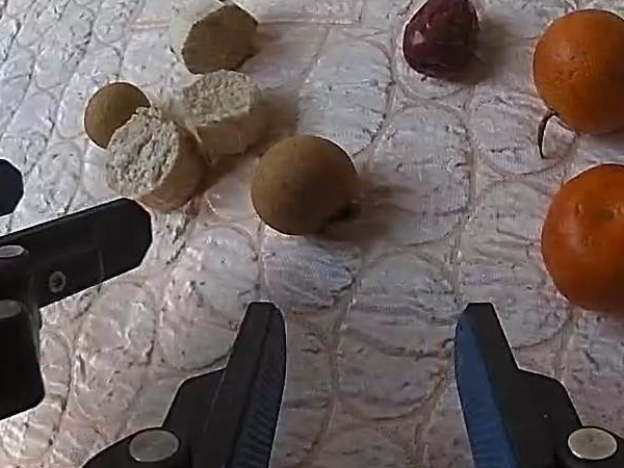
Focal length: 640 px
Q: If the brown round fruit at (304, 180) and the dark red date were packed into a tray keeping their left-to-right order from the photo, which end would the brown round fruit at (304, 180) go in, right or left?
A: Left
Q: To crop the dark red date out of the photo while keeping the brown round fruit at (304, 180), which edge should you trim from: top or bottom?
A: Top
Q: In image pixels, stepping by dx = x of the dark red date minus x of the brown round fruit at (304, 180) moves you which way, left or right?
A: Right
